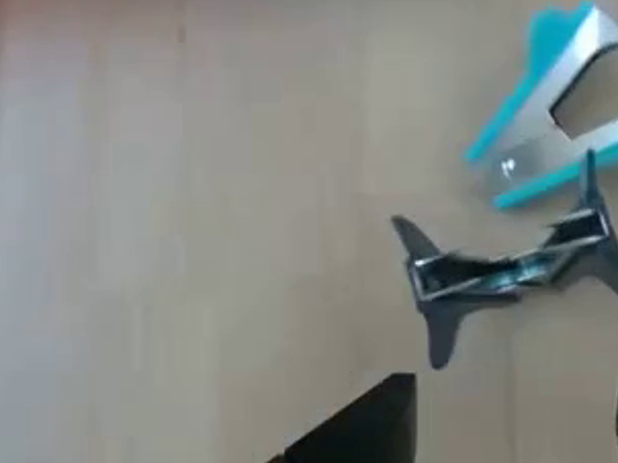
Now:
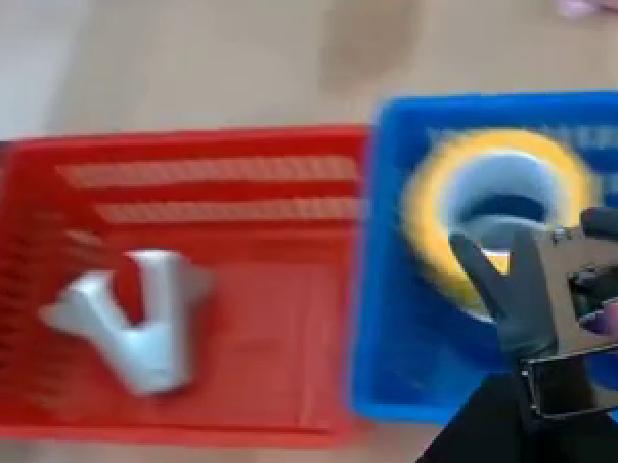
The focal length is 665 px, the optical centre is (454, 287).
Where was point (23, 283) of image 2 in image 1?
out of view
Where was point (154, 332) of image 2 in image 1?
out of view
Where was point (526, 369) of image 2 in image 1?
on the gripper
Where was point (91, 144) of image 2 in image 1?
out of view
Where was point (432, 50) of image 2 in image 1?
out of view
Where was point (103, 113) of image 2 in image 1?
out of view
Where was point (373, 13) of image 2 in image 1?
out of view
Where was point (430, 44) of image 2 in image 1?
out of view
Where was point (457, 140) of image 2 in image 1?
out of view
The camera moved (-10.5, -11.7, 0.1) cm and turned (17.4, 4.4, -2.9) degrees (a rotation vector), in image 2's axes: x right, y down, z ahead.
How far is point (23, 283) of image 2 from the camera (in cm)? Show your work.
Match in image 1: out of view, so can't triangulate
Estimated depth ≈ 25.8 cm
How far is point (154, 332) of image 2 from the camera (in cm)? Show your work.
Match in image 1: out of view, so can't triangulate
Estimated depth ≈ 25.8 cm
